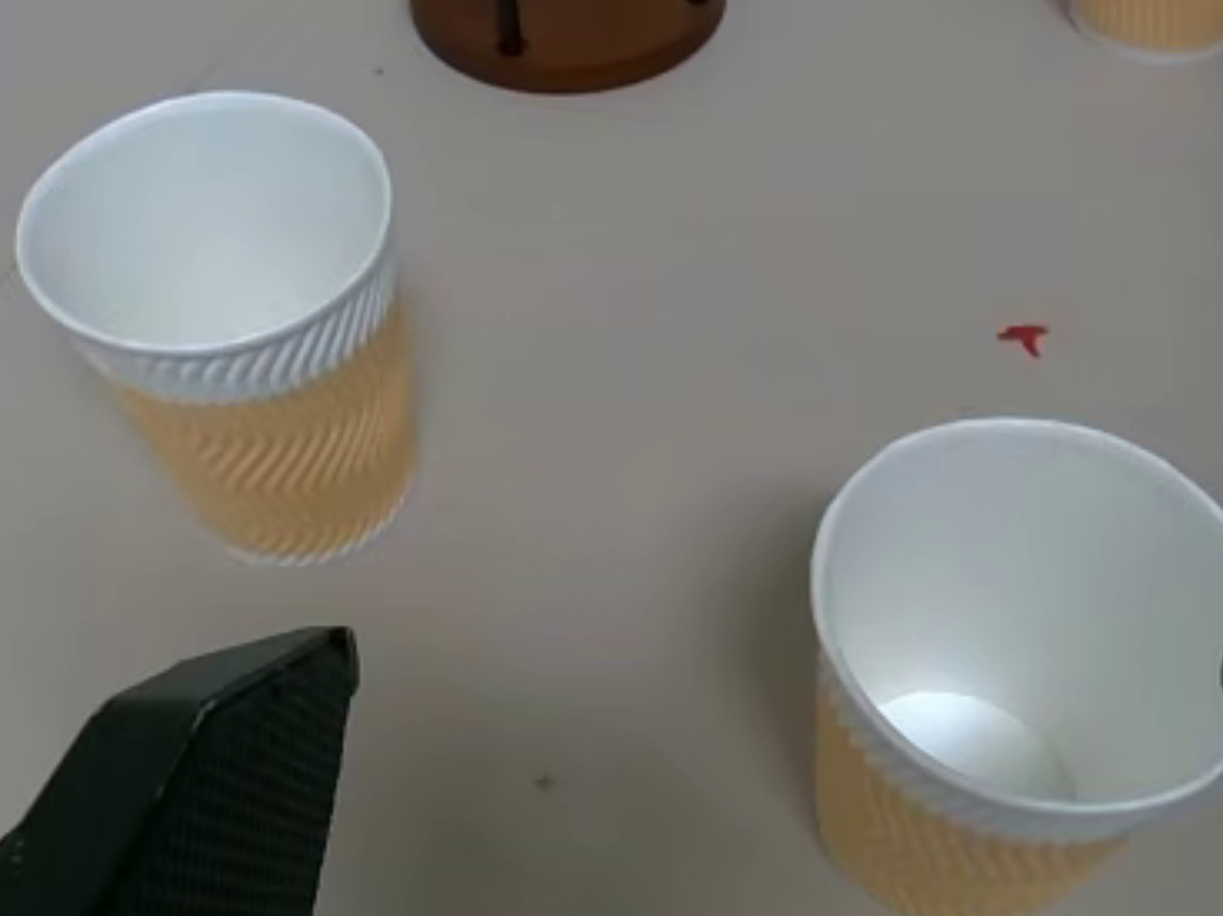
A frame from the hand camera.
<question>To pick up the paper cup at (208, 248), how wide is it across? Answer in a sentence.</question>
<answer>It measures about 0.065 metres.</answer>
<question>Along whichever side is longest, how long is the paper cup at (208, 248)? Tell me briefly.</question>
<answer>Somewhere around 0.100 metres.</answer>
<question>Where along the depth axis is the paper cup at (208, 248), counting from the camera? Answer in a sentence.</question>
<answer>The depth is 0.287 metres.</answer>
